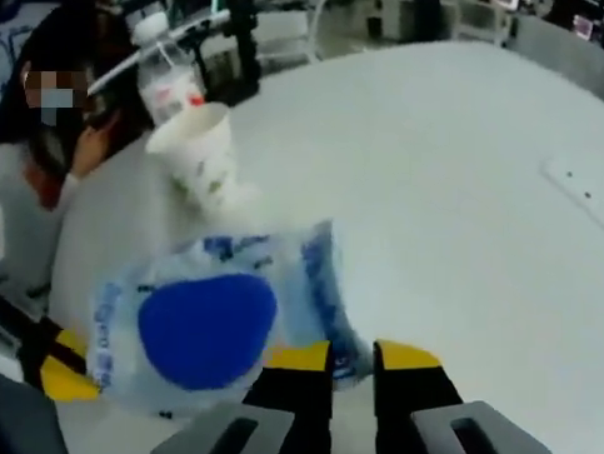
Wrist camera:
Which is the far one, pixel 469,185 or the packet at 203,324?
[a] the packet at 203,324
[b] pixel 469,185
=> b
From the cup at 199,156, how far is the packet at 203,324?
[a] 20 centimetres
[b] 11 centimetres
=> b
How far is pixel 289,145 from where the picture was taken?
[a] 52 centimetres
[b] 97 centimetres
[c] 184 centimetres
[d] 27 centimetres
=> d
